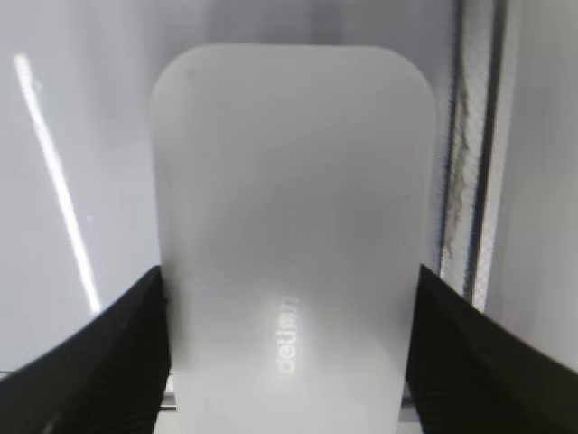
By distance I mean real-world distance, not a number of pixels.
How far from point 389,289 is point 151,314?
0.183ft

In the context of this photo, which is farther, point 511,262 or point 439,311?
point 511,262

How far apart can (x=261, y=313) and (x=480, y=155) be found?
0.092m

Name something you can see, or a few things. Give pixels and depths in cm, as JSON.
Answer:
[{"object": "eraser", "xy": [289, 200], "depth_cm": 10.0}]

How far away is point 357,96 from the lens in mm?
93

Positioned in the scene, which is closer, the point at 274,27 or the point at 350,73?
the point at 350,73

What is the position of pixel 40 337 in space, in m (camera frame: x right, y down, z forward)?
(-0.114, 0.062, 0.203)

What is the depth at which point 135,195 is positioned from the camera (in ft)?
0.557

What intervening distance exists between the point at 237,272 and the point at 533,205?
0.389ft

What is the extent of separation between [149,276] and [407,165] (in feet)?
0.220

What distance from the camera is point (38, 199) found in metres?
0.173

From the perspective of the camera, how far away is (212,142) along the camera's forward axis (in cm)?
9.6

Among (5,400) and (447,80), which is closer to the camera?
(5,400)

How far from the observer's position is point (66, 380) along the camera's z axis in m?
0.071

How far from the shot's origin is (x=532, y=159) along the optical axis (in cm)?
15.7

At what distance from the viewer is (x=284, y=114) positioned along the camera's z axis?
9.4 centimetres

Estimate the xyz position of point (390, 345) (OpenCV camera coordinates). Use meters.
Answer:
(0.026, 0.037, 0.115)

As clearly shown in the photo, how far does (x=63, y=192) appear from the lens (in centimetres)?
17.1
